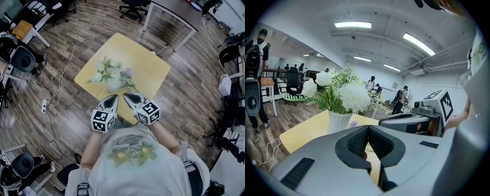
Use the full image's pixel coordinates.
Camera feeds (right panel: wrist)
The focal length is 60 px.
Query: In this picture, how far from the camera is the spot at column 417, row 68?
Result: 2718 millimetres.
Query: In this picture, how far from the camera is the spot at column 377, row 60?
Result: 4620 millimetres.
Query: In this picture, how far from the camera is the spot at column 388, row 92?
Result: 5720 millimetres.
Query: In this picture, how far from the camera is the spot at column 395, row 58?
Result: 3538 millimetres.
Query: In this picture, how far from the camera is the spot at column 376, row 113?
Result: 2976 millimetres.
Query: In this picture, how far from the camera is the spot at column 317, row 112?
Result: 1464 millimetres.
